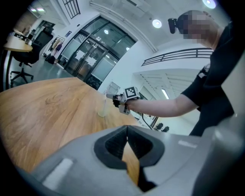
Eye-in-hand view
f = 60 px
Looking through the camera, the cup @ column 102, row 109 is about 339 millimeters away.
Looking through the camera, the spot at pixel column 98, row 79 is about 2891 millimeters away.
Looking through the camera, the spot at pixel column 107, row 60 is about 2753 millimeters away.
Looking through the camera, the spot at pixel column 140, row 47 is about 2725 millimeters away.
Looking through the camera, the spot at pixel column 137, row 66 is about 3012 millimeters away.
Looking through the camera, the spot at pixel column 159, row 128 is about 4222 millimeters away.
